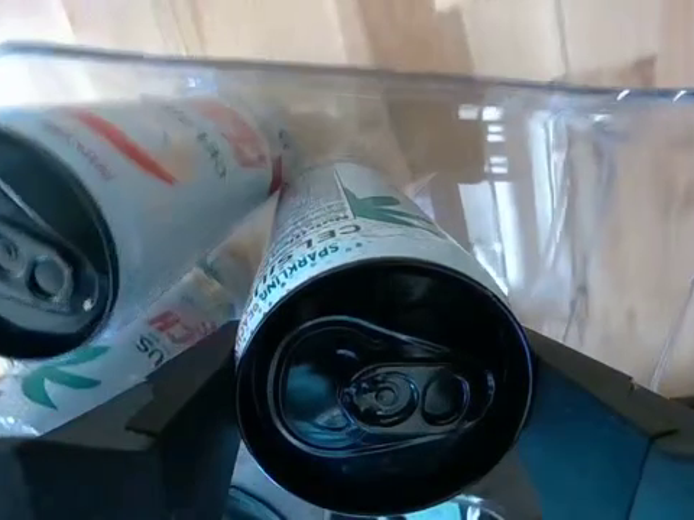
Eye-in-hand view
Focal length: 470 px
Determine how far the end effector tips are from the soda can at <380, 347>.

1.2 inches

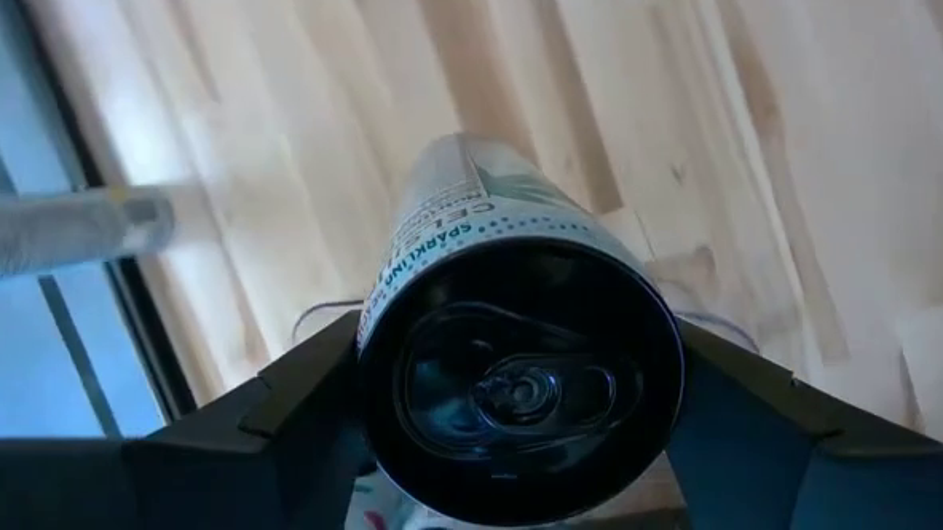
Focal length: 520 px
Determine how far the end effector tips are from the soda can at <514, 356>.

1.1 inches

